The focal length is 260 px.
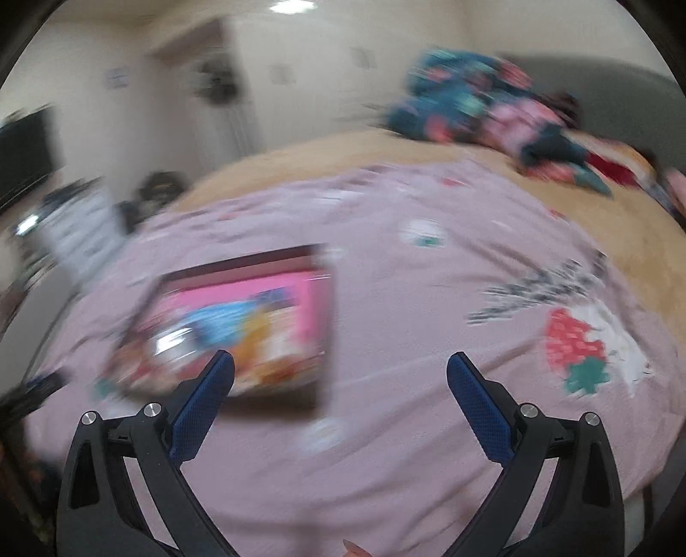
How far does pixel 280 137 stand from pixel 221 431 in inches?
107.04

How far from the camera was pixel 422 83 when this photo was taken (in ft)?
3.270

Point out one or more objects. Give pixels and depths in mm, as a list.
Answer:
- box [300, 274]: 384 mm
- tan blanket [450, 150]: 855 mm

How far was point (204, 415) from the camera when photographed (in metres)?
0.078

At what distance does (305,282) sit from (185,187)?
2.264 m

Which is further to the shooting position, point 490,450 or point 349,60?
point 349,60

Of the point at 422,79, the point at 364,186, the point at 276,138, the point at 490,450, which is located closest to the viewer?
the point at 490,450

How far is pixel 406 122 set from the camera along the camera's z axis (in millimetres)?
1113

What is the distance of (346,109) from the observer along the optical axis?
2.183 m

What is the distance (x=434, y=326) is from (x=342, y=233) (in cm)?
24.2

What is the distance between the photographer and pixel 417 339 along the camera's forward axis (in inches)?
9.91

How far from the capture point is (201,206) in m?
0.871

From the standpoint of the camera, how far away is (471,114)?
780 mm

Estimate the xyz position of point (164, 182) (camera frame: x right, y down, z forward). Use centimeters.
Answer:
(-156.5, -88.0, 184.3)

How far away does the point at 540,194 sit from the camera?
472 mm

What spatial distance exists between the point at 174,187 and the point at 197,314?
2.152 meters

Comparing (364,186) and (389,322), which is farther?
(364,186)

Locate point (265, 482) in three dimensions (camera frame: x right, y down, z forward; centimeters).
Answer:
(-6.1, 16.4, 16.1)
